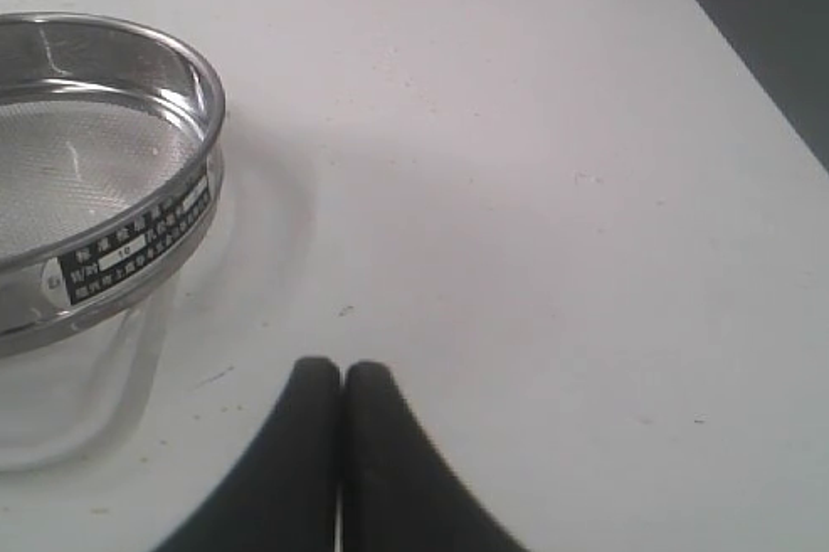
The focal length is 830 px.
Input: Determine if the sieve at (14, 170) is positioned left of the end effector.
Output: Yes
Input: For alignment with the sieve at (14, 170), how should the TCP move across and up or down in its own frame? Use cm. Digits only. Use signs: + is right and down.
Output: (-15.7, 5.7)
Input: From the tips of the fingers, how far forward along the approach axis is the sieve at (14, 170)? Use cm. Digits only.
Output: 28.9
